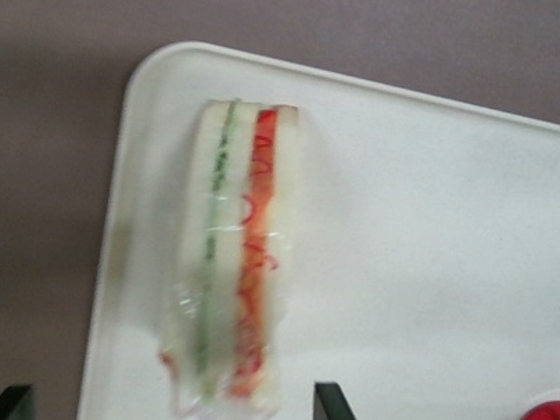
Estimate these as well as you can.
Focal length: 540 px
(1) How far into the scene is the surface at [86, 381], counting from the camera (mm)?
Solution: 307
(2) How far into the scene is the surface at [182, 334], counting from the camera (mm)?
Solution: 236
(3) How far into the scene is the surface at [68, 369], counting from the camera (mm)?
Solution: 310
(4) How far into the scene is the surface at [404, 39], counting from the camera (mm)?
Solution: 276
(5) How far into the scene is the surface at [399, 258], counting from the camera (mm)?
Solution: 312
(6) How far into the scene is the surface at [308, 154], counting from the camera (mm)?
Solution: 288
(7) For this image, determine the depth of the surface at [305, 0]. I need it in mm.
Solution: 265
